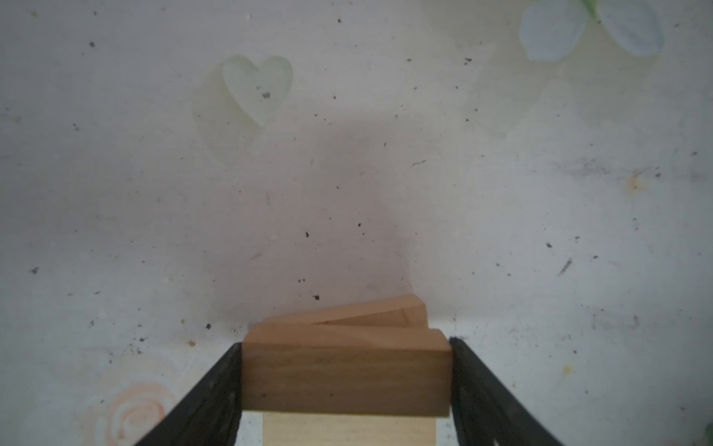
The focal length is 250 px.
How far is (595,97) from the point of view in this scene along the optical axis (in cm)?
13.8

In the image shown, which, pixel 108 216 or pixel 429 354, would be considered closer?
pixel 429 354

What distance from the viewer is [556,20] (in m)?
0.138

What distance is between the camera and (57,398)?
111 mm

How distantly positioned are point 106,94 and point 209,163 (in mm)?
55

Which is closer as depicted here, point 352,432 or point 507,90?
point 352,432

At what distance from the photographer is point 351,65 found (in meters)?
0.127

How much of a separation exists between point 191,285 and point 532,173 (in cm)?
18.0

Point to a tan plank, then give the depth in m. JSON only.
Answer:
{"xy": [347, 371], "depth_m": 0.087}

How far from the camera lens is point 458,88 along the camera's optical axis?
132mm

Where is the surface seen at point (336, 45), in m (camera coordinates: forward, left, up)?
(0.127, 0.006, 0.080)

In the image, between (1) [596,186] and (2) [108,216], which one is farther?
(1) [596,186]

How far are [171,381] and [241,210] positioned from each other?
0.080 m

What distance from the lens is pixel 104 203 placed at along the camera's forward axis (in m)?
0.116

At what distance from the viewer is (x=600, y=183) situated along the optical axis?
0.449ft

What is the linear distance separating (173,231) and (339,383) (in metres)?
0.097

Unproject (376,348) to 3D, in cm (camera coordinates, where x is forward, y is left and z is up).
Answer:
(8.7, -1.0, -4.4)

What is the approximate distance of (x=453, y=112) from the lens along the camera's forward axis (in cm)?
13.1
